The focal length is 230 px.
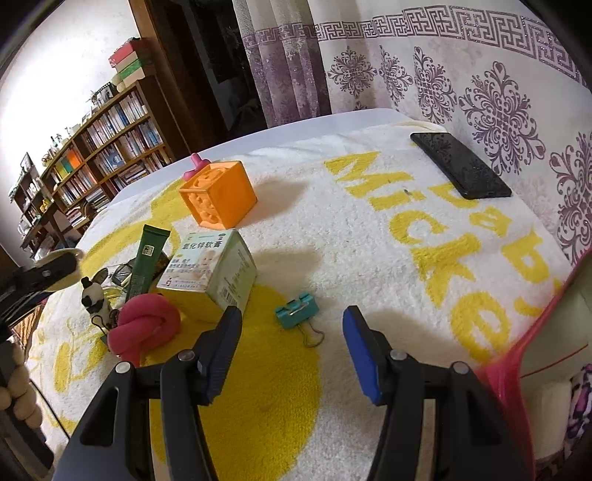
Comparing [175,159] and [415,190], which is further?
[175,159]

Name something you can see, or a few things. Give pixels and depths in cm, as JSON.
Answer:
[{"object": "orange cube", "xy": [218, 196], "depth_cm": 20.1}, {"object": "pale green box", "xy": [211, 274], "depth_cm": 12.3}, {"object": "pink knot", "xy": [146, 326], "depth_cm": 12.7}, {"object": "green tube", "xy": [148, 263], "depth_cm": 17.5}, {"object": "teal binder clip", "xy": [298, 309], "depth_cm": 13.3}, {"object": "black phone", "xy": [459, 167], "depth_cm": 20.0}]

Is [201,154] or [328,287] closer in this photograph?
[328,287]

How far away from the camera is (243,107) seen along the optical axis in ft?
9.472

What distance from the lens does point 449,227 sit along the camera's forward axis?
155 millimetres

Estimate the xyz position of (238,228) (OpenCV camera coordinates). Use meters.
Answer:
(-0.053, -0.024, 0.222)

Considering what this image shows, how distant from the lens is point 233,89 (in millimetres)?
2790

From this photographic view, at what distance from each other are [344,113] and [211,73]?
2.866m

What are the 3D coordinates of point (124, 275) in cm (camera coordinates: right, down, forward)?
(-17.6, 2.5, 19.3)

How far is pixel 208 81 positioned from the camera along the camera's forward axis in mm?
2002

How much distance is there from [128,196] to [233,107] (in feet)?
10.484

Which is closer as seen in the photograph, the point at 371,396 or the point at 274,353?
the point at 371,396

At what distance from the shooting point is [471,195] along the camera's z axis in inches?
6.67

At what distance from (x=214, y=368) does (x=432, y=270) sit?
14.4 cm

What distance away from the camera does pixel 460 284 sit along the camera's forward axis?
0.121m

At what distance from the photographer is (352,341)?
95 mm

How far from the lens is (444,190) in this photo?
0.612 feet

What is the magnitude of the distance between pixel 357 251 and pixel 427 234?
0.198 feet
